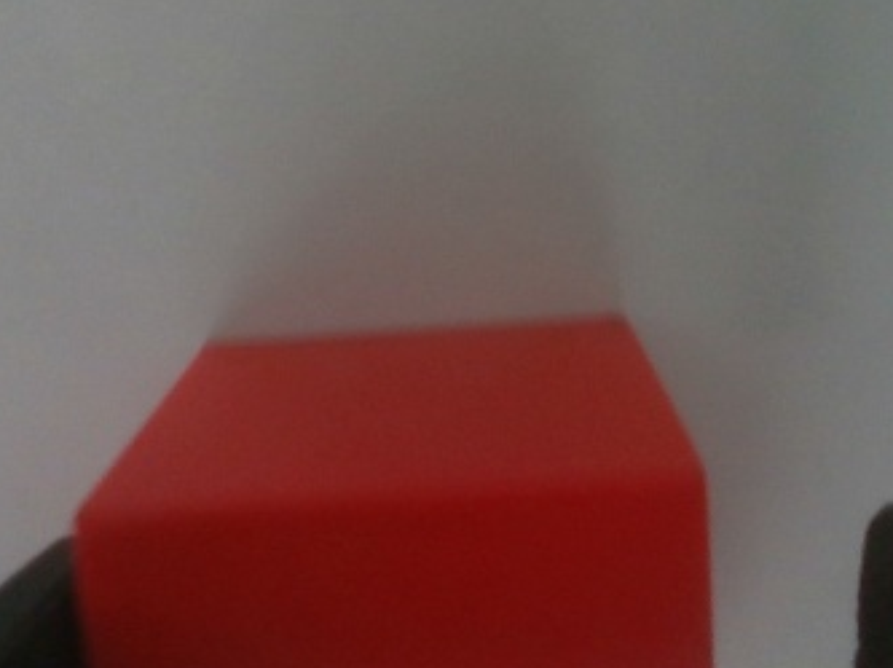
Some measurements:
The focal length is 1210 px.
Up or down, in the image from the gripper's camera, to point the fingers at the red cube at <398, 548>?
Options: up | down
up
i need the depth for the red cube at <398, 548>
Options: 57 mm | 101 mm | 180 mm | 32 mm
101 mm
